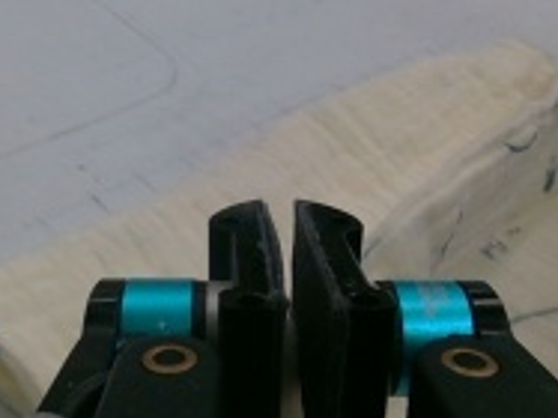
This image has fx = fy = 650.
Operator: How far back from the lens is the spot at (452, 129), in centimeters? Reply in plain English.
Robot: Approximately 28.4 cm.
Operator: Compare the depth of the spot at (40, 117) and the spot at (153, 320); which is closer to the camera? Reply in plain English.
Robot: the spot at (153, 320)
Operator: What's the z-distance of the spot at (308, 150) from the camera, in centimeters? Reply in plain English.
Robot: 25.7 cm, roughly.
